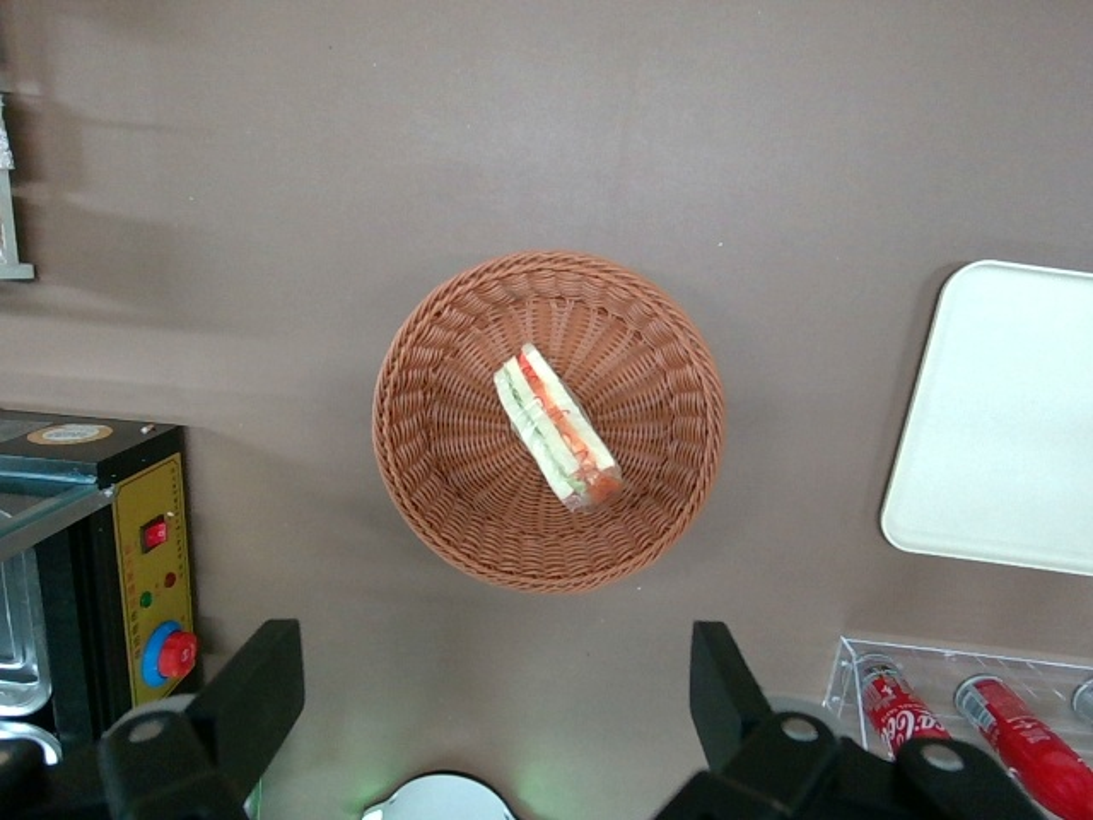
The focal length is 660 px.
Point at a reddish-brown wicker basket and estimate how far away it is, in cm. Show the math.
Pixel: (429, 479)
Edges: (373, 421), (724, 421)
Size in the image = 724 - 373 = 351 px
True size: about 29.2 cm
Depth = focal length * true size / size in the image = 660 * 29.2 / 351 = 54.9 cm
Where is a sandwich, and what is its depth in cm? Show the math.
Pixel: (557, 433)
Edges: (526, 447), (581, 411)
Size in the image = sqrt((581 - 526)^2 + (447 - 411)^2) = 66 px
True size: about 5.2 cm
Depth = focal length * true size / size in the image = 660 * 5.2 / 66 = 52.0 cm
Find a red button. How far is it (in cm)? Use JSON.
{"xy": [156, 533], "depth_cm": 58.6}
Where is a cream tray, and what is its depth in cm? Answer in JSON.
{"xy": [1010, 429], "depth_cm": 58.5}
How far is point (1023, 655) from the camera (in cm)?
64.2
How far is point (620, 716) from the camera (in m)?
0.68
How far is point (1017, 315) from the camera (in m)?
0.56
